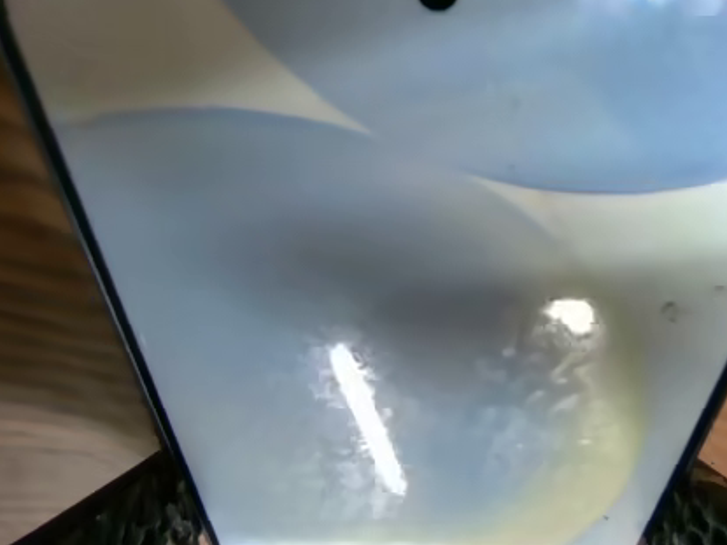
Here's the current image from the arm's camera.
measured depth of the point at (498,502) (millimeters) ... 80
distance between the point at (515,340) and the point at (230,460) (millimeters) ... 45
the point at (141,524) depth (from camera) (millimeters) ... 80
depth at the point at (97,505) (millimeters) ... 74
the point at (570,372) distance from lens (millimeters) ... 67
